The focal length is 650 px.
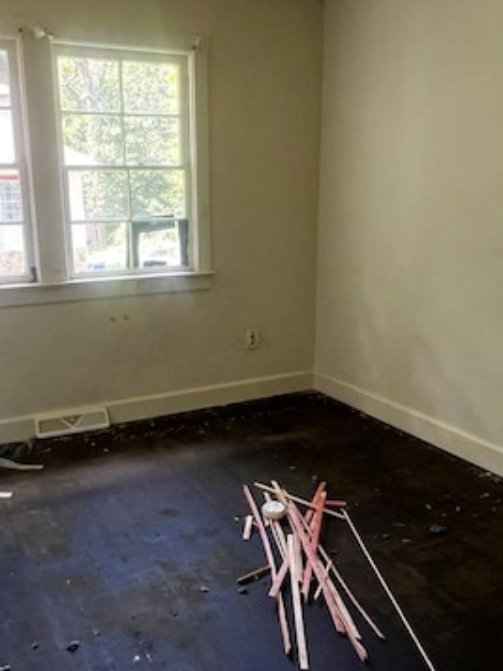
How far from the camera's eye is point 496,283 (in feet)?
10.4

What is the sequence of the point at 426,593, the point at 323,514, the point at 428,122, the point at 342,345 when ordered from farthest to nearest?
the point at 342,345
the point at 428,122
the point at 323,514
the point at 426,593

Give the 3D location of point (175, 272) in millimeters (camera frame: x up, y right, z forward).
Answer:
(372, -475, 3911)

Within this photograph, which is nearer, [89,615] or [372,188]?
[89,615]

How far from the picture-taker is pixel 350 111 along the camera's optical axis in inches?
156

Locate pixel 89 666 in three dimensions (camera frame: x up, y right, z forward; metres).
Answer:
(-1.03, -0.51, 1.93)

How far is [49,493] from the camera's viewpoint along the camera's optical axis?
9.83 feet

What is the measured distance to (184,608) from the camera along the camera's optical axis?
7.28 ft

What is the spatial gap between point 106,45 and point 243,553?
2.69m

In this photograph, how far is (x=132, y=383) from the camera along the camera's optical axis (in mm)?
3894

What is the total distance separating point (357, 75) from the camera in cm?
388

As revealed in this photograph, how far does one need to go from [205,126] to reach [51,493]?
2.24 metres

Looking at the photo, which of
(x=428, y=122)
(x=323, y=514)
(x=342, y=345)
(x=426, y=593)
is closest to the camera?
(x=426, y=593)

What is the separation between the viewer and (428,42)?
3.39 metres

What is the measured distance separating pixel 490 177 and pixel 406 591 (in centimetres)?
193

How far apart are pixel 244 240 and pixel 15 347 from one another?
1552 mm

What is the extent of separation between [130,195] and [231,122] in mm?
766

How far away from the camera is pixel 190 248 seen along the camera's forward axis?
397cm

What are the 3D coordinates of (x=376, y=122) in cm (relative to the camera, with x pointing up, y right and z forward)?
(120, 70, 379)

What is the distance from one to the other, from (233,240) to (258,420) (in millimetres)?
1137

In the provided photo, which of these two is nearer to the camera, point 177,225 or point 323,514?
point 323,514

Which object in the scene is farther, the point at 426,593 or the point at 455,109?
the point at 455,109

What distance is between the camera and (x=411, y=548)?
262 cm
